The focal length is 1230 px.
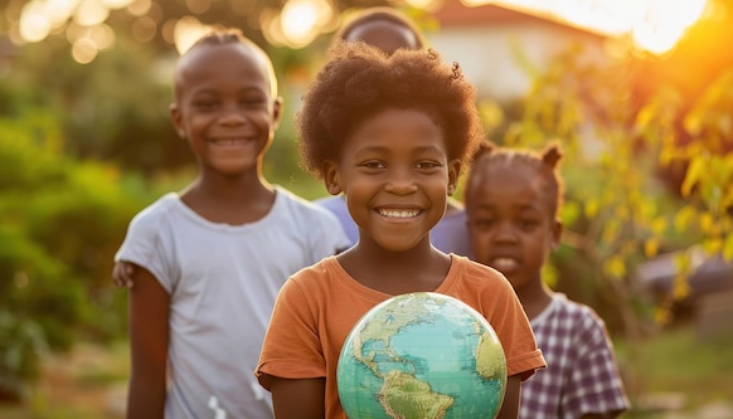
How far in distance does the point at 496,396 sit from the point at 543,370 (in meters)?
1.37

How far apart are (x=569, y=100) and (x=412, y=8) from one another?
1.01 metres

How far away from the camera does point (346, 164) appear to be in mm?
2894

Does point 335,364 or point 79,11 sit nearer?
point 335,364

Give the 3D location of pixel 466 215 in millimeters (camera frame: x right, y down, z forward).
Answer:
(339, 21, 4156)

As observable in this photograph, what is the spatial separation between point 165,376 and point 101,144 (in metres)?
17.7

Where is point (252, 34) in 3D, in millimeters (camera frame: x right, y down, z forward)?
(-3875, -5953, 41680)

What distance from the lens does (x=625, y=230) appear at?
8.29 meters

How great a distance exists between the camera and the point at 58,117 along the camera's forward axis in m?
19.6

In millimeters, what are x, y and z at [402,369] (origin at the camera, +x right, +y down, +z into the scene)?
(73, 325, 2491)

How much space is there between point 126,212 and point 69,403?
11.6 feet

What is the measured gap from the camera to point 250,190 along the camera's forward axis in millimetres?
4055

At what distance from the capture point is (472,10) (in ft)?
120

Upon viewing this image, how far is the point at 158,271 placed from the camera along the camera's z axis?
3807 mm

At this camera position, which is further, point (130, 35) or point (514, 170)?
point (130, 35)

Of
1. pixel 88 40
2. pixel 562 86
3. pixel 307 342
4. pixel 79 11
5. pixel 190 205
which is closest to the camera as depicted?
pixel 307 342

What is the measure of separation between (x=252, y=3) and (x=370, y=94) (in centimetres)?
4093

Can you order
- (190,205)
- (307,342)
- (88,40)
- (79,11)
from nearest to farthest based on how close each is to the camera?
1. (307,342)
2. (190,205)
3. (88,40)
4. (79,11)

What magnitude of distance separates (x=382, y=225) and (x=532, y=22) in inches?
1307

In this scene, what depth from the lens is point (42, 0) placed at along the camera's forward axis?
139ft

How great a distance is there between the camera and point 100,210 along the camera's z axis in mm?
12342

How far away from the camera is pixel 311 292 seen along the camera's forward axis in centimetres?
282

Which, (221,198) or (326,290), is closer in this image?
(326,290)
